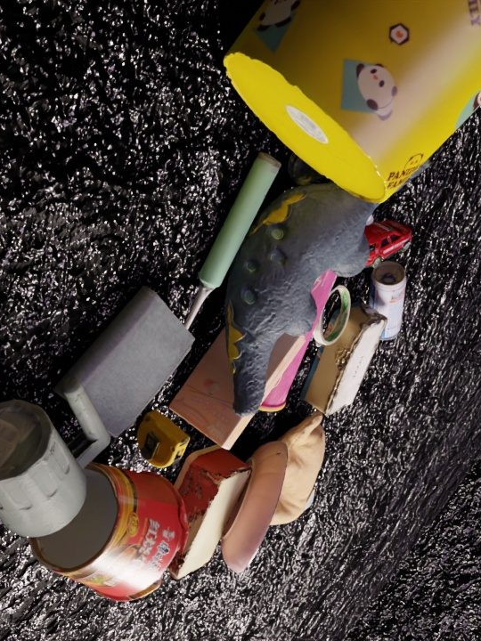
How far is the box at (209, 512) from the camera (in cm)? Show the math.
Opposite edges: (229, 451), (171, 576)
True size ≈ 18.3 cm
Size in pixels = √((229 − 171)² + (576 − 451)²) = 138 px
Focal length ≈ 820 px
Depth = focal length × true size / size in pixels = 820 × 18.3 / 138 = 108.7 cm
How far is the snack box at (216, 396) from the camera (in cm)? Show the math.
Opposite edges: (302, 335), (224, 448)
True size ≈ 15.8 cm
Size in pixels = √((302 − 224)² + (448 − 335)²) = 137 px
Depth = focal length × true size / size in pixels = 820 × 15.8 / 137 = 94.6 cm
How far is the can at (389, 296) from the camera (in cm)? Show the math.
Opposite edges: (390, 260), (382, 340)
True size ≈ 12.4 cm
Size in pixels = √((390 − 382)² + (340 − 260)²) = 80 px
Depth = focal length × true size / size in pixels = 820 × 12.4 / 80 = 127.1 cm
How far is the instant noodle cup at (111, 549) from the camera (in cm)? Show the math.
Opposite edges: (154, 473), (84, 585)
True size ≈ 13.5 cm
Size in pixels = √((154 − 84)² + (585 − 473)²) = 132 px
Depth = focal length × true size / size in pixels = 820 × 13.5 / 132 = 83.9 cm
